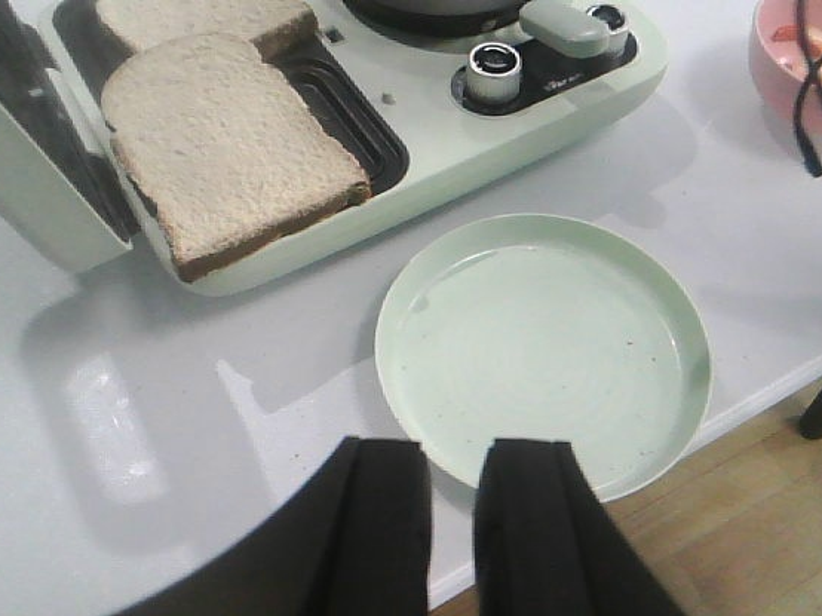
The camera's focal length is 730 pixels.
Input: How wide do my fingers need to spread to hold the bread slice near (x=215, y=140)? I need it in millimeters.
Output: 98
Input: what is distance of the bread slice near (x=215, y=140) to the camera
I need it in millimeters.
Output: 392
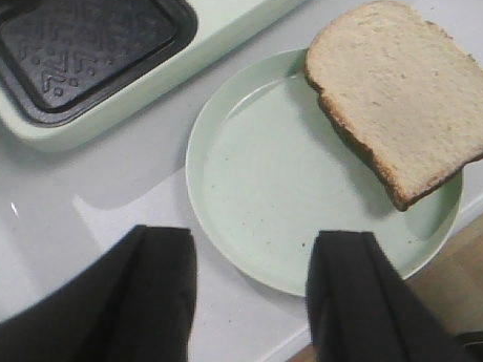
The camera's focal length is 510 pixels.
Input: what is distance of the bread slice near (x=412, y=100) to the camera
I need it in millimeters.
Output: 343
